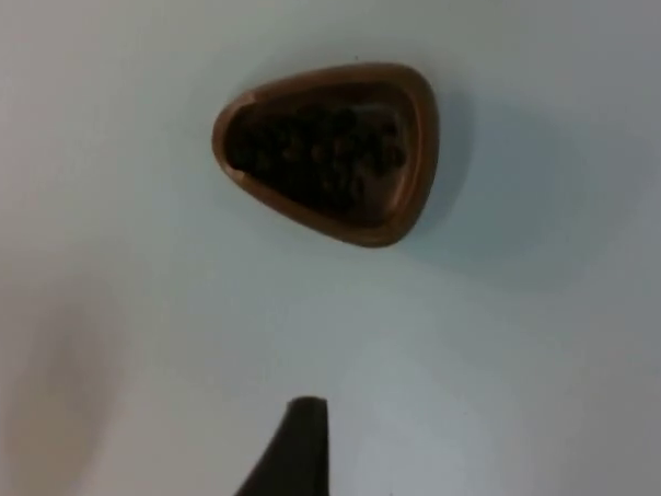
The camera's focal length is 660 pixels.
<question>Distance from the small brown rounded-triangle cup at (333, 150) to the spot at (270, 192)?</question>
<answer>3.3cm</answer>
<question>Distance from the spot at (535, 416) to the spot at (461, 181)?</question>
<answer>11.0cm</answer>
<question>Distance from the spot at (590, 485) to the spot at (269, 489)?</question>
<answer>25.5cm</answer>
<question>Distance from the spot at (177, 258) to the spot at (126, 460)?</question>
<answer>10.0cm</answer>
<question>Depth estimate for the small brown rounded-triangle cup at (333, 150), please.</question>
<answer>29.1cm</answer>
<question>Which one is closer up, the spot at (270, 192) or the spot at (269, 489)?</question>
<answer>the spot at (269, 489)</answer>
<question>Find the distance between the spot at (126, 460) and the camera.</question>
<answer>31.8cm</answer>
